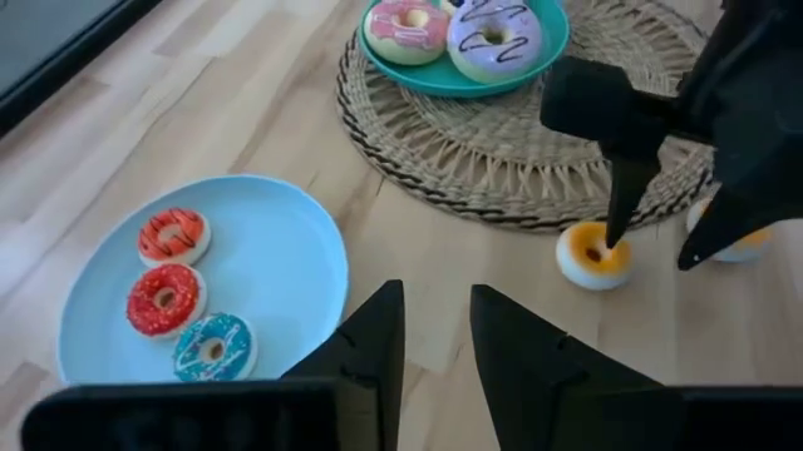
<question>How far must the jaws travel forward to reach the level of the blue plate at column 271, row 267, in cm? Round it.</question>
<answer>approximately 18 cm</answer>
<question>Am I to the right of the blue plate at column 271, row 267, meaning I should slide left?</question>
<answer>yes</answer>
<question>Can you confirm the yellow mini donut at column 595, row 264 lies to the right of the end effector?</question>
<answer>yes</answer>
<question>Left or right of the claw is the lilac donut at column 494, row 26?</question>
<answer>right</answer>
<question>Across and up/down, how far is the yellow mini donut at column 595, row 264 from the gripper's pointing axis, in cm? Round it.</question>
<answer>right 12 cm / down 6 cm</answer>
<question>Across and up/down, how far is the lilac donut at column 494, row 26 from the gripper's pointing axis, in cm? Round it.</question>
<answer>right 7 cm / up 10 cm</answer>
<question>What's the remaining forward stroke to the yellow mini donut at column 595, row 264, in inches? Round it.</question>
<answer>approximately 6 in</answer>
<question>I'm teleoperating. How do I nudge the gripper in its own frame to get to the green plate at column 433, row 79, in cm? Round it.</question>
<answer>right 1 cm / up 6 cm / forward 31 cm</answer>
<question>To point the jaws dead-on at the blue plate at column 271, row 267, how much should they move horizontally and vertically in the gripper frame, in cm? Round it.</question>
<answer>left 11 cm / down 7 cm</answer>
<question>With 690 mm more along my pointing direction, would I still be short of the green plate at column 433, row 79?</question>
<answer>no</answer>
